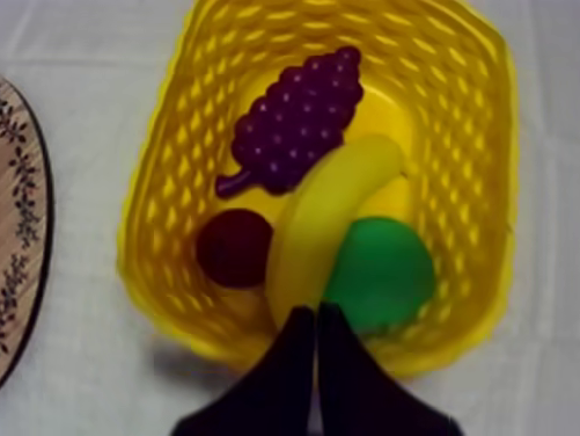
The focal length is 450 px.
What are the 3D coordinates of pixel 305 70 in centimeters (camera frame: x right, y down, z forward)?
(0.8, -9.1, 26.7)

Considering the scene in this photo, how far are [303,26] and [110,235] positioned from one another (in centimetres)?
18.6

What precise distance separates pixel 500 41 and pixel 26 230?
0.321 meters

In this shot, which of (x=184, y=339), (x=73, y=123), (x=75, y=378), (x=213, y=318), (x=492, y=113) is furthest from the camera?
(x=73, y=123)

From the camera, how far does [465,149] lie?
0.831ft

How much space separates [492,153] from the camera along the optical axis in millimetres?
224

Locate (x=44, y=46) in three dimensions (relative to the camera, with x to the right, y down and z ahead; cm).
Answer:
(-20.7, -14.0, 31.5)

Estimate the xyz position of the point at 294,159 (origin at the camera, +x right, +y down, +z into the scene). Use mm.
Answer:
(3, -33, 255)

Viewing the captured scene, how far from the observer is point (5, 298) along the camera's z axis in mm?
259

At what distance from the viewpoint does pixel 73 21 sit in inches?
12.63

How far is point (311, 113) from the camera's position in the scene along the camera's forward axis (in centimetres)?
25.8

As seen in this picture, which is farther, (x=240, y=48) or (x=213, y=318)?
(x=240, y=48)

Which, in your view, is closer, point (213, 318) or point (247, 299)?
point (213, 318)

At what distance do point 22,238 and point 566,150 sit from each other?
418 millimetres

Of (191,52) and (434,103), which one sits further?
(434,103)

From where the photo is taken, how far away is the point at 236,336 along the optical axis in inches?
7.89

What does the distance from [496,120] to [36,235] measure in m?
0.295

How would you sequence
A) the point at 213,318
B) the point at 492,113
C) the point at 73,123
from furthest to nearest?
the point at 73,123
the point at 492,113
the point at 213,318

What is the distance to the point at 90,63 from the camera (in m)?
0.313

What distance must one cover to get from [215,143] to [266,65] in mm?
72

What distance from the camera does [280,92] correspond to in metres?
0.260

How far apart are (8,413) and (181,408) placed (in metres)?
0.132

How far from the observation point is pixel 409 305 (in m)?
0.245
